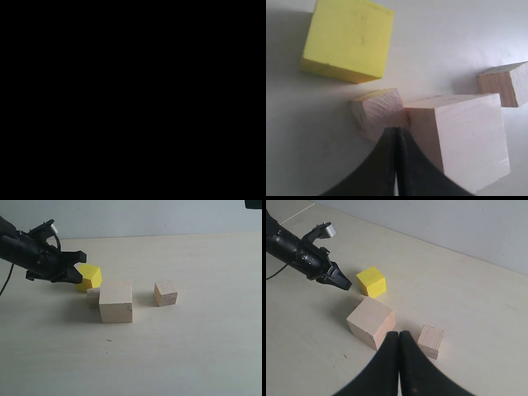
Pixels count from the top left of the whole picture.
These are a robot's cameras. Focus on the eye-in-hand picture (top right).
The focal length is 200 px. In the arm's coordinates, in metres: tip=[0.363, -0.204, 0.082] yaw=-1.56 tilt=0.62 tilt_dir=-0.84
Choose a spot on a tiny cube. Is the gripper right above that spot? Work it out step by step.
Tiny cube: pixel (378, 112)
Going straight down, the gripper lands at: (360, 126)
Offset right in the picture ≈ 0.012 m
Offset up in the picture ≈ 0.013 m
Picture right, in the arm's axes = (cos(yaw), sin(yaw)) = (cos(-1.56), sin(-1.56)) = (0.011, -1.000)
Picture up, in the arm's axes = (-sin(yaw), cos(yaw)) = (1.000, 0.011)
Move = offset right · picture right + offset up · picture up = 0.012 · (0.011, -1.000) + 0.013 · (1.000, 0.011) = (0.013, -0.012) m
Goal = tip + move = (0.363, -0.204) + (0.013, -0.012) = (0.376, -0.216) m
Distance to move = √(0.013² + (-0.012)²) = 0.018 m
Lined up (within 0.02 m)? 0.018 < 0.02, so yes
